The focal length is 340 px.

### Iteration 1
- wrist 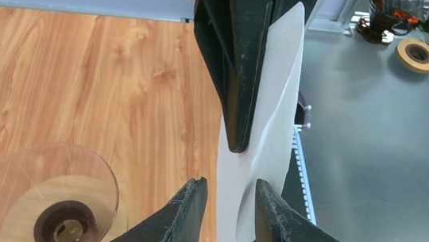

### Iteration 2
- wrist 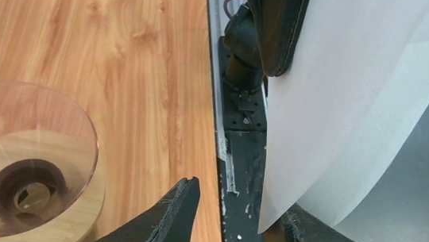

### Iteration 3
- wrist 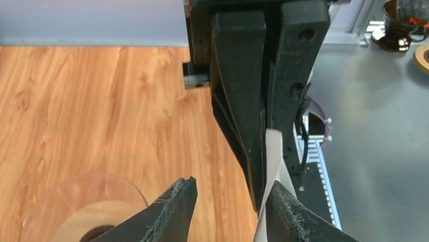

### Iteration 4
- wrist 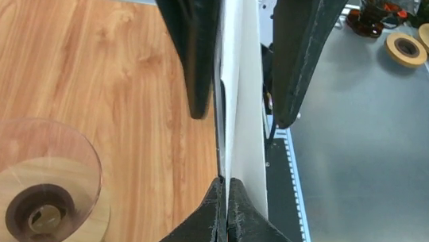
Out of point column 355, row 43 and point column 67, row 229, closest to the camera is point column 67, row 229.
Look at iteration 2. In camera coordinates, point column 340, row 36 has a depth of 4.1 in.
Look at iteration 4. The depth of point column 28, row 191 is 12.8 in.
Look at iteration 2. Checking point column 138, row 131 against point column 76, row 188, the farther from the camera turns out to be point column 138, row 131.
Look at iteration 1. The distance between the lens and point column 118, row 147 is 22.3 in.
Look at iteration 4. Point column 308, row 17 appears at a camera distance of 5.6 in.
